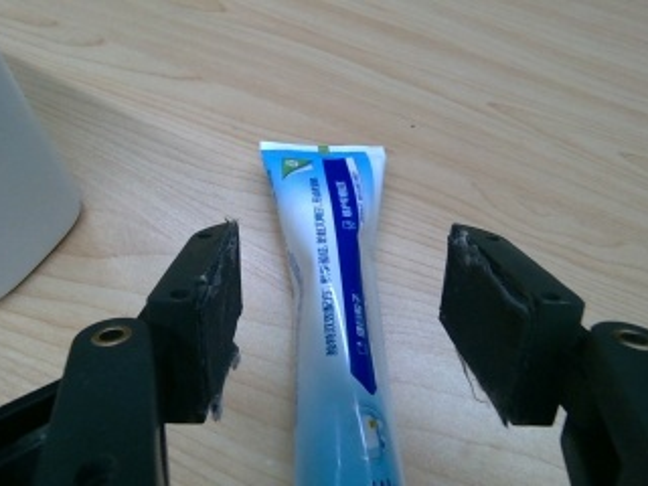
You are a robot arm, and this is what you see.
Prompt: Say which is nearer to the lens: the spot at pixel <197, 59> or the spot at pixel <248, 347>. Answer in a sentence.
Response: Between the spot at pixel <197, 59> and the spot at pixel <248, 347>, the one more in the foreground is the spot at pixel <248, 347>.

Prompt: Please report the distance between the lens and the spot at pixel <450, 84>. In mm, please. Answer in a sentence.
Response: The estimated depth of the spot at pixel <450, 84> from the camera is 262 mm.

Prompt: Where along the depth axis is the spot at pixel <185, 53>, counting from the camera (mm)? Answer in a sentence.
Response: Measured from the camera, the spot at pixel <185, 53> is 252 mm away.

Prompt: Which sits further from the lens, the spot at pixel <408, 39> or the spot at pixel <197, 276>? Answer in a sentence.
Response: Of the spot at pixel <197, 276> and the spot at pixel <408, 39>, the one with the larger depth is the spot at pixel <408, 39>.

Prompt: How far is the spot at pixel <252, 466> from me, looking through this camera (mm)? Answer in a sentence.
Response: The depth of the spot at pixel <252, 466> is 152 mm.

